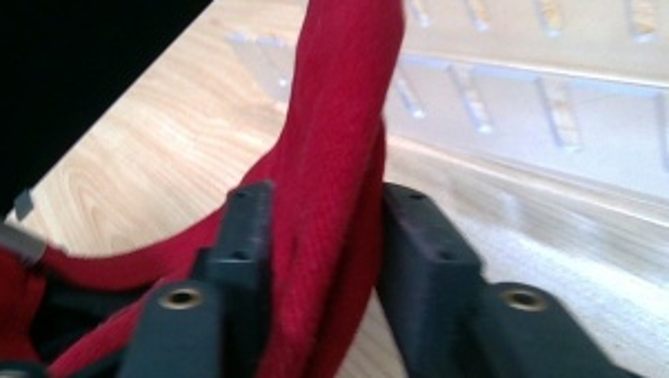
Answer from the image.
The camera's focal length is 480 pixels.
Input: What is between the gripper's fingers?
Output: Red fabric
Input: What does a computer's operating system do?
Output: It manages the computer's hardware and lets other programs run on it.
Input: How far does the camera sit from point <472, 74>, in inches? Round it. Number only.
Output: 8
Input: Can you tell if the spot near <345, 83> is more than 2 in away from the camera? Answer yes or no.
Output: Yes
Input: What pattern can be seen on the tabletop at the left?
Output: Wood grain
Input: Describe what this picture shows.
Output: A dark two-fingered gripper has a strip of red fabric between its fingers above a light wood-look surface, with a clear, slotted plastic-looking object at the upper right.
